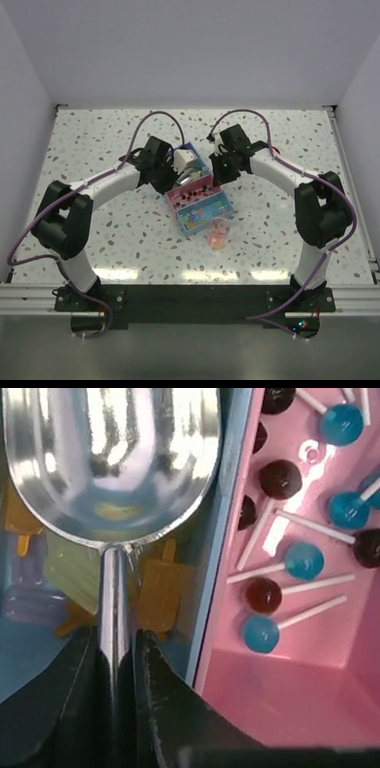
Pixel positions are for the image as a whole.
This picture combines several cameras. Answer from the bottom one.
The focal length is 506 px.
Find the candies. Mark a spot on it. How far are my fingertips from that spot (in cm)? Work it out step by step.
Where the fingertips would meet: pixel (118, 638), depth ≈ 14.8 cm
Candies: pixel (341, 422), depth ≈ 16.8 cm
Ahead = object depth - fingertip depth = 16.8 - 14.8 = 2.0 cm
Right of the fingertips ≈ 7.4 cm
Down from the fingertips ≈ -6.9 cm
Total distance = sqrt(ahead^2 + right^2 + down^2) = sqrt(2.0^2 + 7.4^2 + (-6.9)^2) = 10.3 cm
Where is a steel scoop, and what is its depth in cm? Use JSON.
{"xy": [114, 396], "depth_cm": 13.3}
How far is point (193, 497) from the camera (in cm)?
13.2
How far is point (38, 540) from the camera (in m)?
0.183
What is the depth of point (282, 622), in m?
0.188
